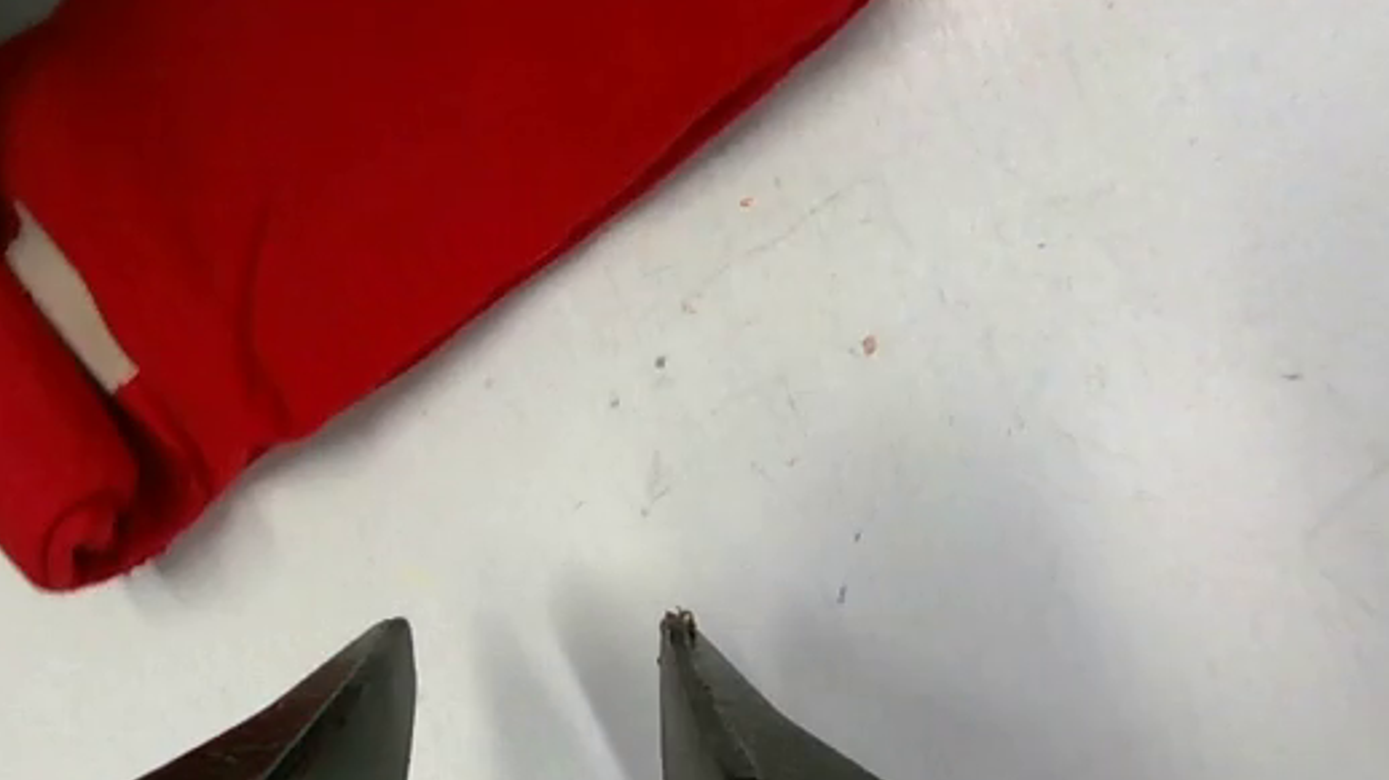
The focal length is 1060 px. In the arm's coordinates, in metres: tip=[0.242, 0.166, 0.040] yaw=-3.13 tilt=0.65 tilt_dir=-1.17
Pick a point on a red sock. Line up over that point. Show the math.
Red sock: at (323, 108)
Where the gripper would land: (592, 574)
Error right in the image ≈ -0.040 m
Error up in the image ≈ 0.074 m
Image right, in the arm's axes = (cos(yaw), sin(yaw)) = (cos(-3.13), sin(-3.13)) = (-1.000, -0.012)
Image up, in the arm's axes = (-sin(yaw), cos(yaw)) = (0.012, -1.000)
Move = error right * image right + error up * image up = -0.040 * (-1.000, -0.012) + 0.074 * (0.012, -1.000) = (0.041, -0.074) m
Goal = tip + move = (0.242, 0.166) + (0.041, -0.074) = (0.283, 0.092) m
Length of the move = sqrt(0.041^2 + (-0.074)^2) = 0.085 m
Lined up before moving (within 0.02 m)? 0.085 >= 0.02, so no
